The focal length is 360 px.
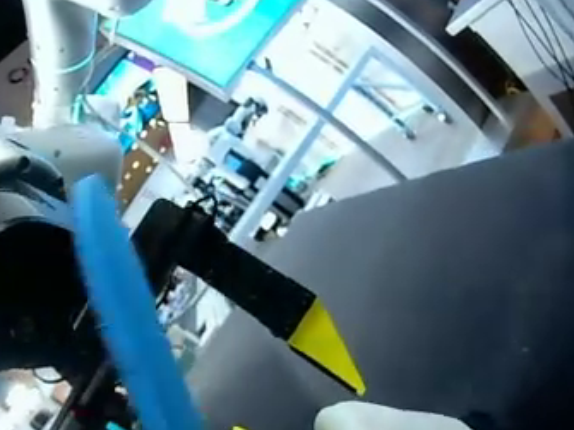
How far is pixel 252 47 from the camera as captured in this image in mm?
1399

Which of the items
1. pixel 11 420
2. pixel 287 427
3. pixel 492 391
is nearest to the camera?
pixel 492 391

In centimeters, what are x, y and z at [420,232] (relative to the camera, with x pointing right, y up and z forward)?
(14.5, -1.3, 37.5)

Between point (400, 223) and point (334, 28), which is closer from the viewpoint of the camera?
point (400, 223)

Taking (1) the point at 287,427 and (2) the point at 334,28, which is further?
(2) the point at 334,28

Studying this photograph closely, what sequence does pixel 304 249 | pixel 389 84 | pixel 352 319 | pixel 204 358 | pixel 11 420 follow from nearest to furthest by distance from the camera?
pixel 352 319 < pixel 304 249 < pixel 204 358 < pixel 389 84 < pixel 11 420

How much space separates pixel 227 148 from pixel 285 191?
0.701 meters

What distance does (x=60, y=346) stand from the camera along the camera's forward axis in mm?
126

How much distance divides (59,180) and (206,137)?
2.983 meters

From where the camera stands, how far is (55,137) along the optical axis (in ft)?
0.857

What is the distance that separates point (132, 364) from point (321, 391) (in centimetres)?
29.8

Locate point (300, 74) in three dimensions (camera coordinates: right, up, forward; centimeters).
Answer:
(21.0, 156.5, 383.9)

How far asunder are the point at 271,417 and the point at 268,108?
2853 mm

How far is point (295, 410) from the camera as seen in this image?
1.100 ft

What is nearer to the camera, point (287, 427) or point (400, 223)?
point (287, 427)

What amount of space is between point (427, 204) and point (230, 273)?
0.320 metres

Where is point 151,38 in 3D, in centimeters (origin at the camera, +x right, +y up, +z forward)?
(-51.6, 77.8, 134.0)

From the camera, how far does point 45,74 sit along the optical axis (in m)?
0.416

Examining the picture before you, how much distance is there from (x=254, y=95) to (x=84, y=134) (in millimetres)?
2937

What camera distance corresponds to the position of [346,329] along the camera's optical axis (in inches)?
14.67

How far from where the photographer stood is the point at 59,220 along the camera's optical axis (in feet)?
0.364

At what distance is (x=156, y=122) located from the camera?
5.926 m

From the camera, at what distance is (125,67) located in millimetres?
6039
